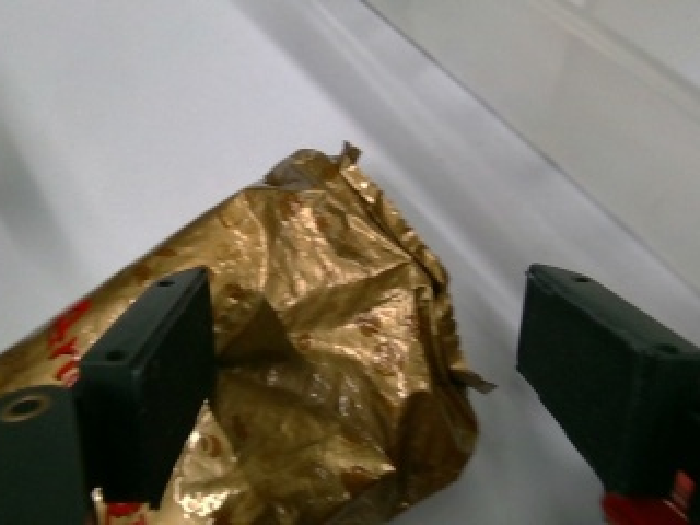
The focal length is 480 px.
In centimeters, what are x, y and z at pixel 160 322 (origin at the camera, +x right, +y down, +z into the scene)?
(-2.8, 0.9, 6.8)

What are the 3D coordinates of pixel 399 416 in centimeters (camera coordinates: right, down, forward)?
(0.9, 2.7, 8.5)

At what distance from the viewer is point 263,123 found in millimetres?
154

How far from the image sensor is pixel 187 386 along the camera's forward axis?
0.07 m

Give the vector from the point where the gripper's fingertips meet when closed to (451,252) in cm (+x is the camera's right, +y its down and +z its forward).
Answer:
(2.3, -1.1, 1.4)

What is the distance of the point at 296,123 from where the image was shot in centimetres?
15.1

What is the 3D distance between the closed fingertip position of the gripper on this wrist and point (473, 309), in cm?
2.9

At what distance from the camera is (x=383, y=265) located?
0.09 metres

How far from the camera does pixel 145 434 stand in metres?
0.06

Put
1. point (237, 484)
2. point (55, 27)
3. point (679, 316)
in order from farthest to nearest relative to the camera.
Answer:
point (55, 27), point (679, 316), point (237, 484)

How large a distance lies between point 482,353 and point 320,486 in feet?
0.17

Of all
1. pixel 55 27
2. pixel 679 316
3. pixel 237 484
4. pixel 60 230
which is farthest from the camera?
pixel 55 27

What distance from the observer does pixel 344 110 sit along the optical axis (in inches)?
5.87

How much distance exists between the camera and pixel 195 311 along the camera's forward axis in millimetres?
76

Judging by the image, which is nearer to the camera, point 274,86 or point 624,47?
point 624,47

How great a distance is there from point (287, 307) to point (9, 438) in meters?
0.05

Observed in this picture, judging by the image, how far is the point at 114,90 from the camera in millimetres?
173

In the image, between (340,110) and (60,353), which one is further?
(340,110)

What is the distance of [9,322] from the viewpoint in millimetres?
147

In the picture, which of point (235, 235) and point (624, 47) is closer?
point (235, 235)

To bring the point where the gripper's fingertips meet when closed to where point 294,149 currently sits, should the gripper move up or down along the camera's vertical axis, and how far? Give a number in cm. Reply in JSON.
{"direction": "up", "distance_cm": 4.4}

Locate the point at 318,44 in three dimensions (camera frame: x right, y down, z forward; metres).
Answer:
(-0.011, -0.074, 0.160)

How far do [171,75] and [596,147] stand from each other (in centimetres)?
14.1

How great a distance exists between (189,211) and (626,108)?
12.8 cm

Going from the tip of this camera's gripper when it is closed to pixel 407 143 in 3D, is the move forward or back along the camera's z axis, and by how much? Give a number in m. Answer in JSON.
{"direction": "forward", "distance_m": 0.028}

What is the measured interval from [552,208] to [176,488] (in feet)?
0.36

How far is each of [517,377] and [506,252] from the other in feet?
0.10
